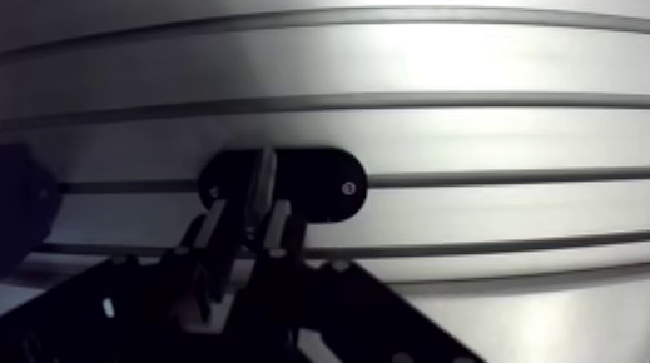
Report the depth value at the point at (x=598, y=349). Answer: 31.7 centimeters.
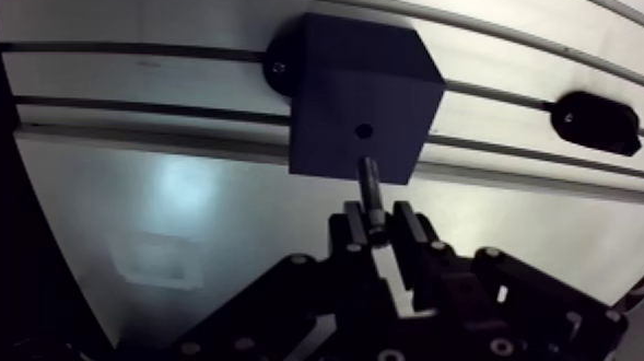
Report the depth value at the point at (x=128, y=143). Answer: 30.2 centimeters.
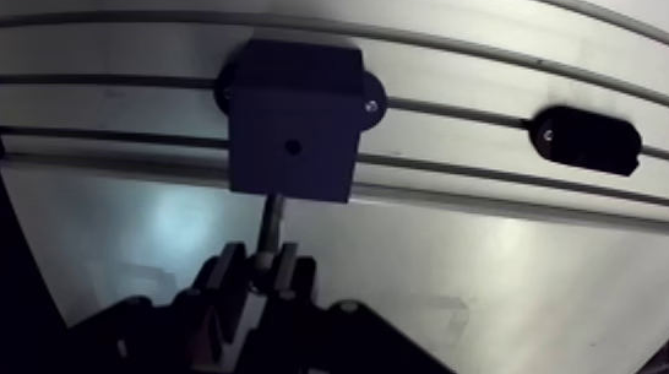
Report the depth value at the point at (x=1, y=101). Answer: 31.7 centimeters.
